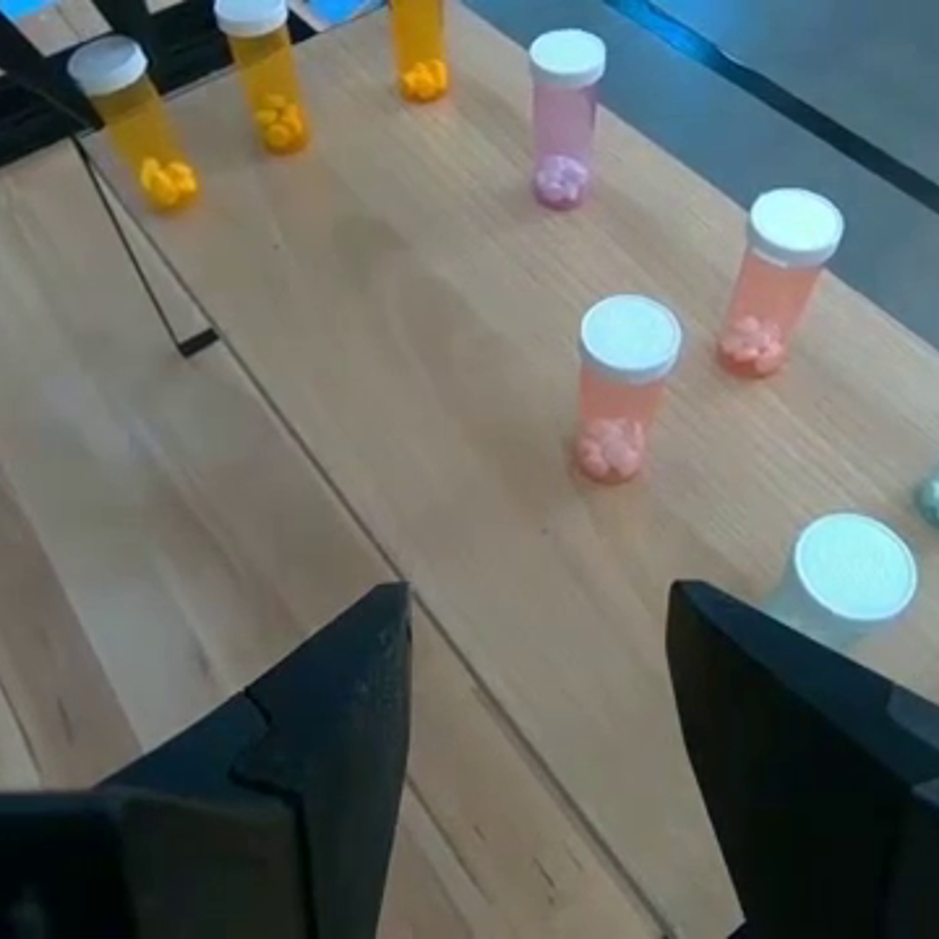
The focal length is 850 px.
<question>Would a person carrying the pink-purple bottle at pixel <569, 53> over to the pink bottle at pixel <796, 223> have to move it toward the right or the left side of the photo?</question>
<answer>right</answer>
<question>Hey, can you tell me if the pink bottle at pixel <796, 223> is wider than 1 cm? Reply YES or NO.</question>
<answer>YES</answer>
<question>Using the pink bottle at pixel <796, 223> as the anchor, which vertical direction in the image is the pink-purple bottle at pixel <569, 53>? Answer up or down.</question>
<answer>up</answer>
